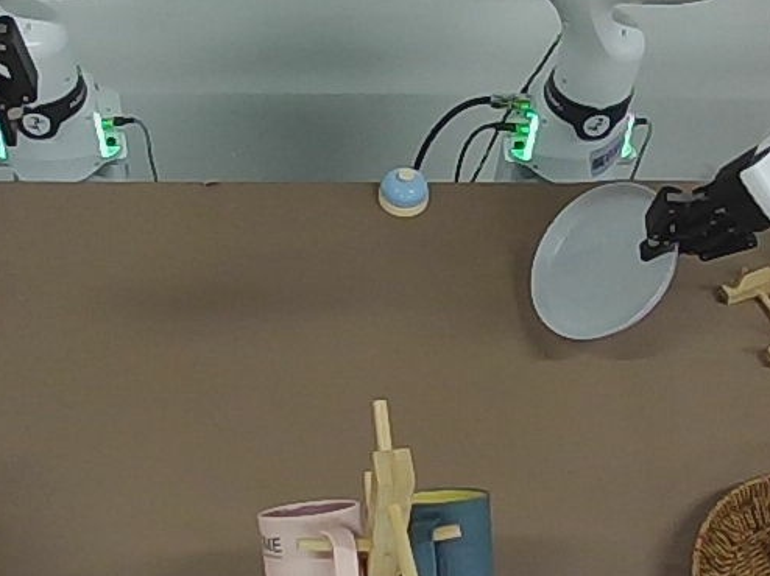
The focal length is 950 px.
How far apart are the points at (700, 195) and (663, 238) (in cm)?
6.8
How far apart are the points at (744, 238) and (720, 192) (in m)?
0.098
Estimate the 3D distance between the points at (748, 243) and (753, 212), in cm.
9.6
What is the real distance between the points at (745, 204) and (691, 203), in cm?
5.5
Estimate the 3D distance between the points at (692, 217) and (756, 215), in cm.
6.6
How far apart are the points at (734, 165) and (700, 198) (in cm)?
4.4
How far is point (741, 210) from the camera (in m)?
0.909
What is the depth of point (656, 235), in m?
0.986
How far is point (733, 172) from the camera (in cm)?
91.0
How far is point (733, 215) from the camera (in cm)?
91.6
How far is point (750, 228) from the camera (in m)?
0.922
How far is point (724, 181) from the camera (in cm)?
91.7
